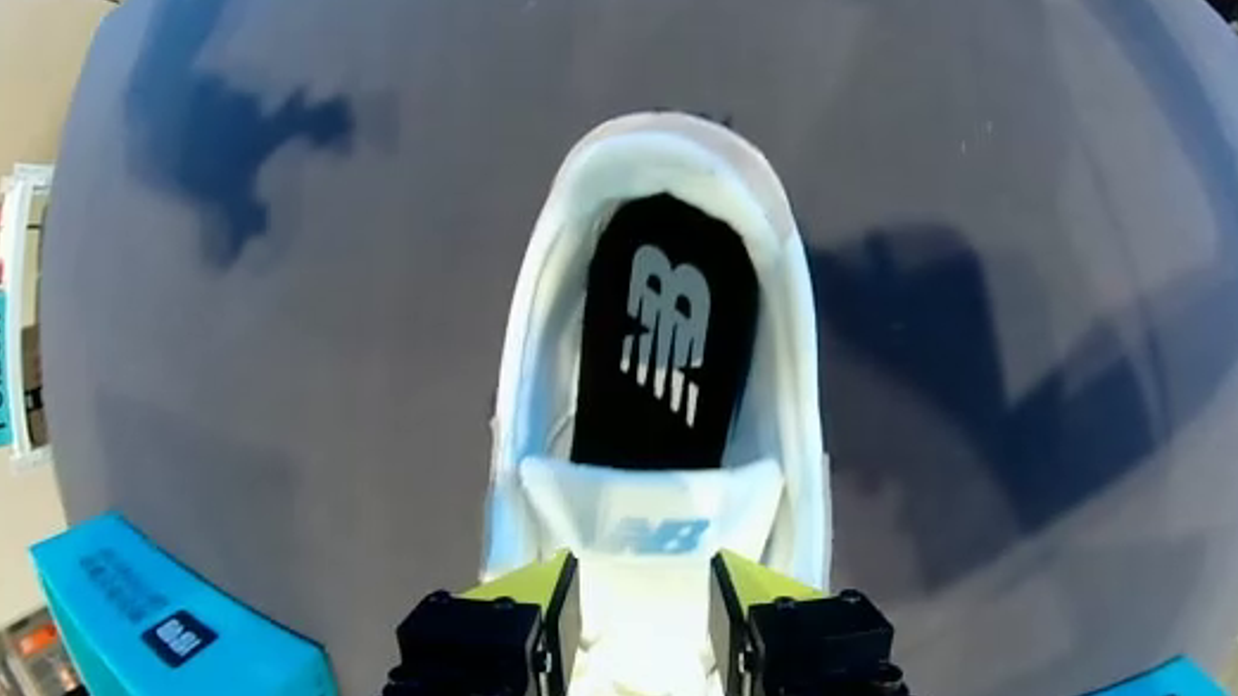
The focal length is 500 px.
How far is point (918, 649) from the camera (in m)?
0.219
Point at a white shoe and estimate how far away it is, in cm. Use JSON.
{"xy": [659, 443], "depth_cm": 17.7}
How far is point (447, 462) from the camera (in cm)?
23.2
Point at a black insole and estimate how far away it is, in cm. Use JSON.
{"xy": [668, 312], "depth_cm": 17.0}
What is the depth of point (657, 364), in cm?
17.4
